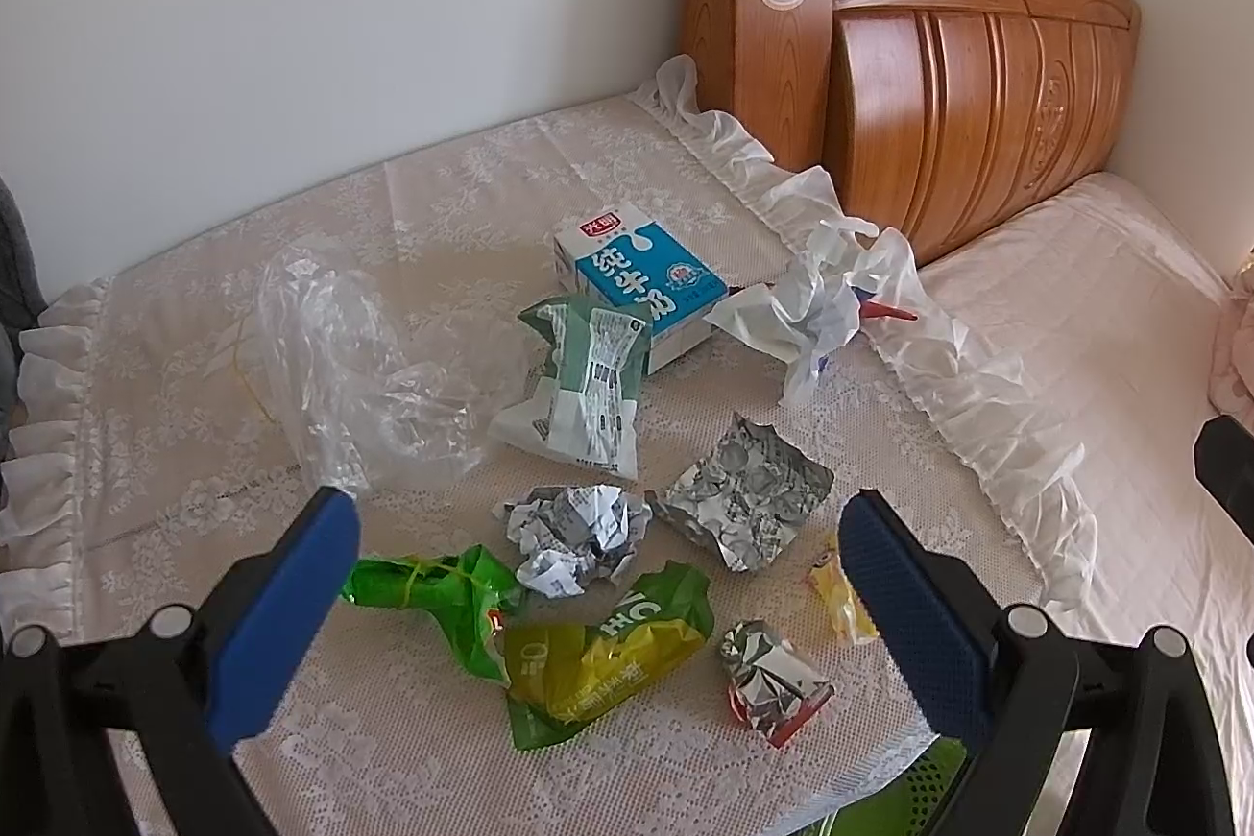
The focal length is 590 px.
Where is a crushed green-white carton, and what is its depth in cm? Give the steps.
Location: (582, 394)
Endpoints: (562, 461), (588, 297)
Apparent span = √((588 - 562)² + (461 - 297)²) = 166 px
True span ≈ 8.9 cm
Depth = focal length × true span / apparent span = 590 × 8.9 / 166 = 31.6 cm
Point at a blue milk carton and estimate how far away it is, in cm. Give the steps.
Location: (645, 280)
Endpoints: (585, 221), (702, 340)
Apparent span = √((702 - 585)² + (340 - 221)²) = 167 px
True span ≈ 11.1 cm
Depth = focal length × true span / apparent span = 590 × 11.1 / 167 = 39.2 cm
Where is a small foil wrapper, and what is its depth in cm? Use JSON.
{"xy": [774, 682], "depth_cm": 22.6}
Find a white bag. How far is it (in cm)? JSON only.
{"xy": [809, 298], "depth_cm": 32.1}
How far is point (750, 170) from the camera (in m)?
0.493
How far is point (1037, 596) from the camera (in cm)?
26.5
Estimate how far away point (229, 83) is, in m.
0.401
